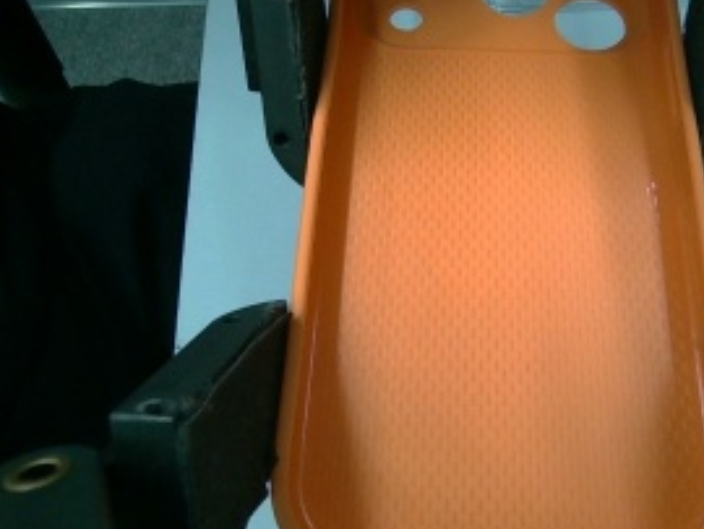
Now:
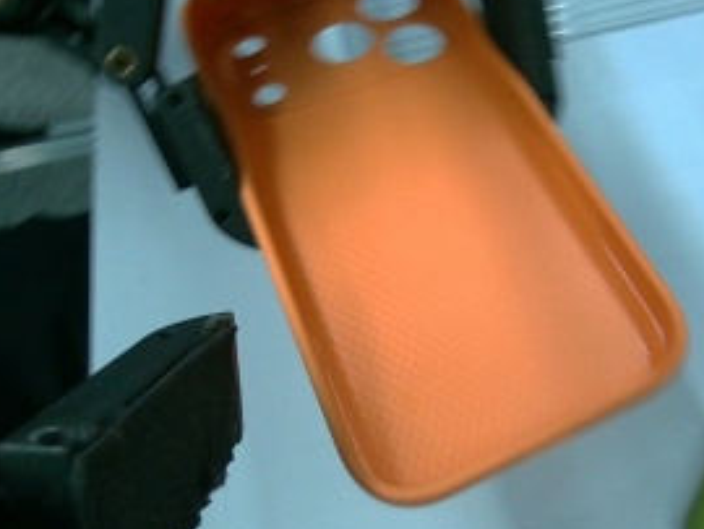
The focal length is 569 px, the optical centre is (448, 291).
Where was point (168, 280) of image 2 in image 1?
[267, 183]
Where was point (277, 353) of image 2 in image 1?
hidden
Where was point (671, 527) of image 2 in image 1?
out of view
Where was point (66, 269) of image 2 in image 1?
[154, 143]
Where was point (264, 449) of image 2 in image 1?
hidden
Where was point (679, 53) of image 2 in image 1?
out of view
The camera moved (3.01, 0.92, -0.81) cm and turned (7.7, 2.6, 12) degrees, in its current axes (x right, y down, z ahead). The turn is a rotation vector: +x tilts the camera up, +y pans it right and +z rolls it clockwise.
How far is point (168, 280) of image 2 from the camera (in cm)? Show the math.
Match in image 1: (267, 183)
Lens distortion: small
Corrected for the turn = (267, 183) rotated by (-7.7, -2.6, -12) degrees = (230, 302)
Parallax in x = 230 - 168 = 62 px
Pixels from centre = 230 - 448 = -218 px
Depth = (focal length × move right - pixels from centre × move ahead) / parallax = (569 × 3.01 - (-218) × (-0.81)) / 62 = (1712.69 - 176.58) / 62 = 1536.11 / 62 = 24.8 cm
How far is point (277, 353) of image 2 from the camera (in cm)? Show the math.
Match in image 1: hidden, so can't triangulate
Depth ≈ 22.7 cm
